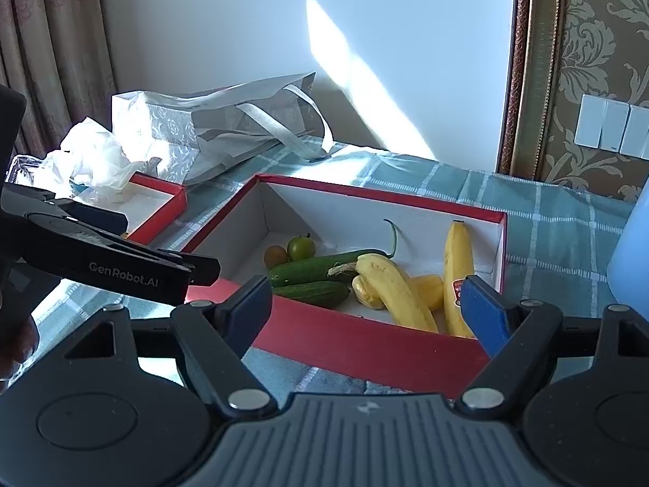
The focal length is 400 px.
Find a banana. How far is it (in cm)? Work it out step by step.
Pixel: (377, 270)
Opposite edges: (384, 305), (410, 283)
Size in pixels = √((410 − 384)² + (305 − 283)²) = 34 px
True size ≈ 3.3 cm
Depth = focal length × true size ÷ size in pixels = 400 × 3.3 ÷ 34 = 38.8 cm
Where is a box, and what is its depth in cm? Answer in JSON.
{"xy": [354, 340], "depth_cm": 31.0}
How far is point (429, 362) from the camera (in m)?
0.294
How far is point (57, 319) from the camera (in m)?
0.381
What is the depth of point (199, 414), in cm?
4.9
